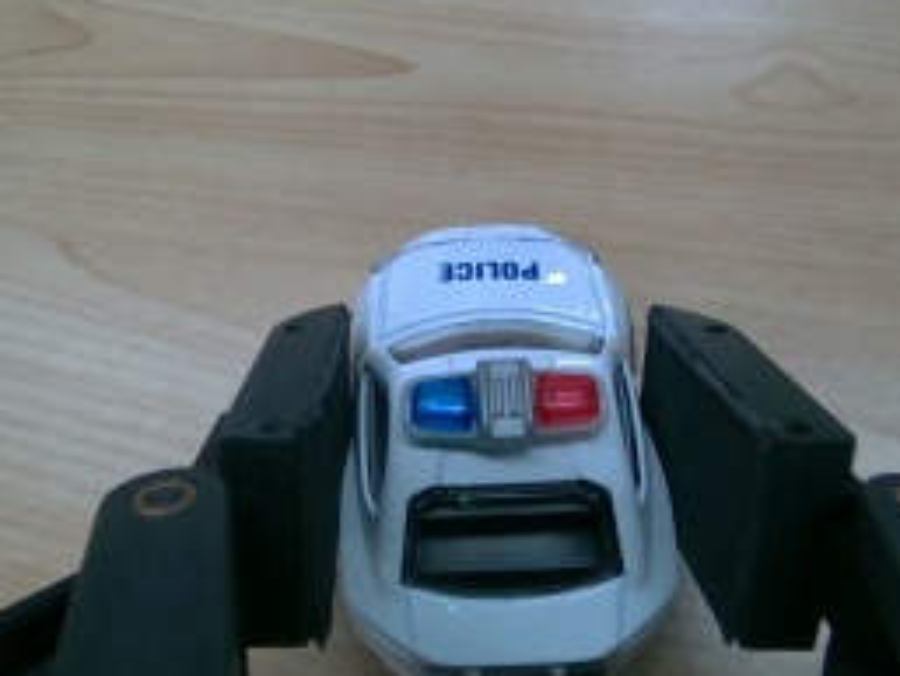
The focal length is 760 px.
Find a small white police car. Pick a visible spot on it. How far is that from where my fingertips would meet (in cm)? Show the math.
Where the fingertips would meet: at (493, 369), depth ~ 11.2 cm
Small white police car: at (509, 530), depth ~ 8.1 cm
Ahead = object depth - fingertip depth = 8.1 - 11.2 = -3.1 cm
Right of the fingertips ~ -0.1 cm
Down from the fingertips ~ 1.5 cm
Straight-line distance = sqrt(ahead**2 + right**2 + down**2) = sqrt((-3.1)**2 + (-0.1)**2 + 1.5**2) = 3.4 cm
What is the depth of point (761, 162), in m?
0.135
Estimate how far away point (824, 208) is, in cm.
13.0
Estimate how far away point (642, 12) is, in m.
0.152
